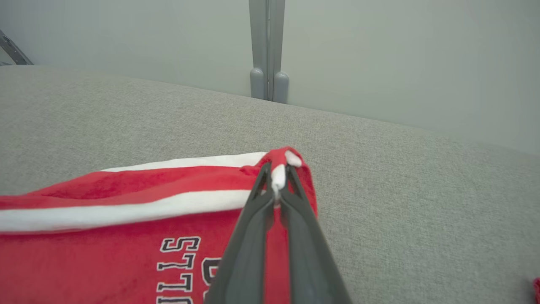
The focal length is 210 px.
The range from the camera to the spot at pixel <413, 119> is 548 millimetres.
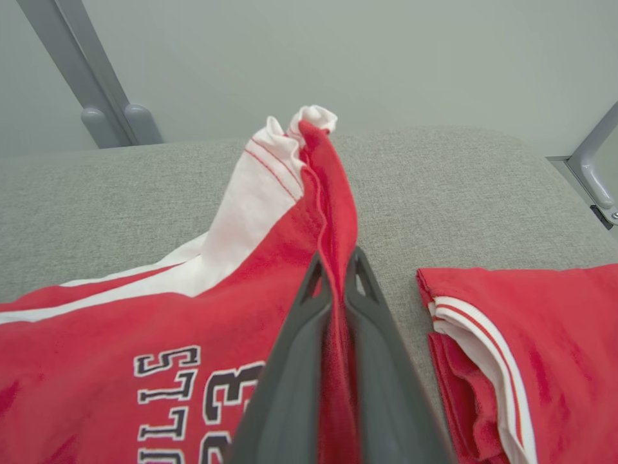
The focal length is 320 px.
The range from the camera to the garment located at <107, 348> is 166 millimetres.
